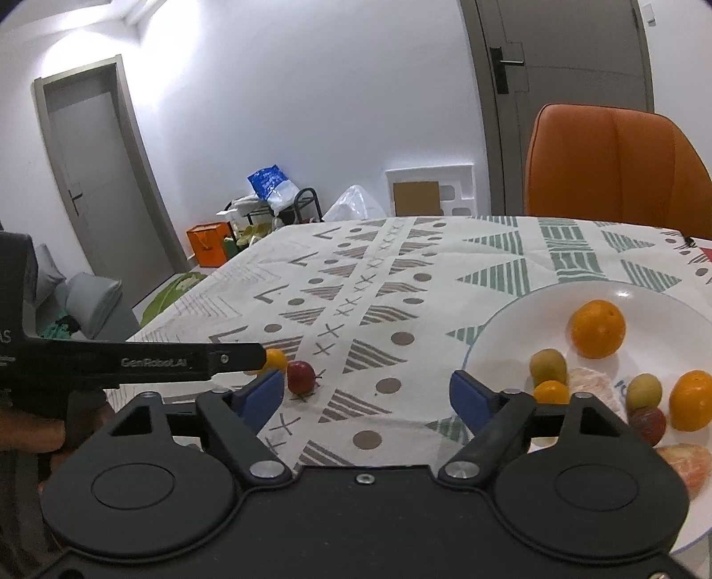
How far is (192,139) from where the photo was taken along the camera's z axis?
2.027m

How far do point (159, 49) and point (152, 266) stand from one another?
180.9 cm

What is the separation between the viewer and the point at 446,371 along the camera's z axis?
0.747 ft

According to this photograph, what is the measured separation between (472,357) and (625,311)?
13.5 centimetres

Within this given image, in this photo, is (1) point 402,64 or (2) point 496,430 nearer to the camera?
(2) point 496,430

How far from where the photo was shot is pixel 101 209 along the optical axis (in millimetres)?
1875

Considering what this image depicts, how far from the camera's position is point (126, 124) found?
6.061 feet

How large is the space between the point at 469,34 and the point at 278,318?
154.1cm

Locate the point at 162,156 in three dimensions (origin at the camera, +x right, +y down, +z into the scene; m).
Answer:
(-1.669, -1.129, 2.186)

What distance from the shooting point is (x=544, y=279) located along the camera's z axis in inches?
11.31

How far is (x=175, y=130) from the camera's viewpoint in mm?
2035

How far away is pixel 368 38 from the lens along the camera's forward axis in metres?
1.293

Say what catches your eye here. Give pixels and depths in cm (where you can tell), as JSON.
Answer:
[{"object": "red fruit", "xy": [301, 377], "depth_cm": 23.5}, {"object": "orange", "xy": [275, 360]}, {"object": "white plate", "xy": [499, 330], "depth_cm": 20.5}]

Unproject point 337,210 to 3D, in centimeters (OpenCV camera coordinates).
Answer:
(-14.7, -43.1, 167.3)

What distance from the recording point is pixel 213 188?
2.203 m

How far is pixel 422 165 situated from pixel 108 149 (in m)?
2.357

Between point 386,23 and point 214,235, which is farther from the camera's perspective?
point 214,235

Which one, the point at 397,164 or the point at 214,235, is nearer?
the point at 397,164
